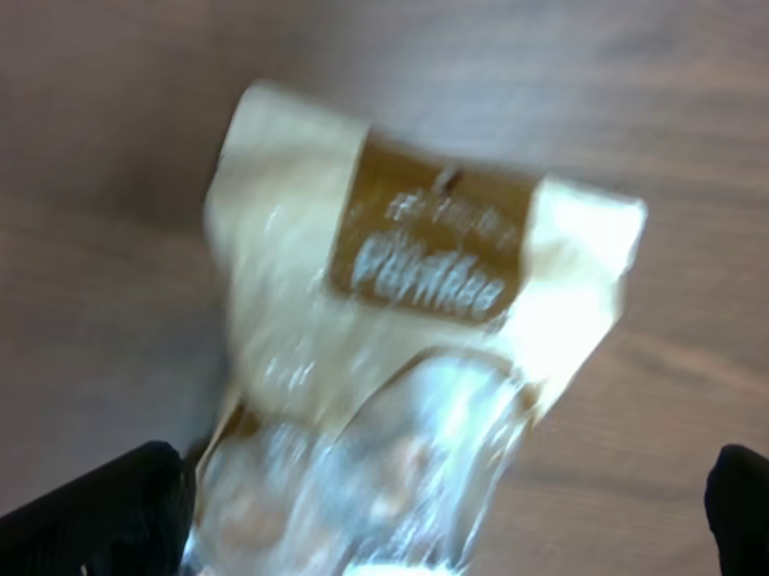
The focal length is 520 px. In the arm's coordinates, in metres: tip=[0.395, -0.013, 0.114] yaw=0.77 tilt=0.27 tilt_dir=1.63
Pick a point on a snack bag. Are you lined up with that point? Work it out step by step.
Snack bag: at (422, 269)
Spot straight below the gripper: (384, 322)
Gap right in the picture ≈ 0.014 m
Gap up in the picture ≈ 0.017 m
Picture right, in the arm's axes = (cos(yaw), sin(yaw)) = (cos(0.77), sin(0.77)) = (0.718, 0.696)
Picture up, in the arm's axes = (-sin(yaw), cos(yaw)) = (-0.696, 0.718)
Move = gap right × picture right + gap up × picture up = 0.014 × (0.718, 0.696) + 0.017 × (-0.696, 0.718) = (-0.002, 0.022) m
New position = tip + move = (0.395, -0.013) + (-0.002, 0.022) = (0.393, 0.009) m
Distance to move = √((-0.002)² + 0.022²) = 0.022 m
Lined up (within 0.02 m)? 0.022 ≥ 0.02, so no
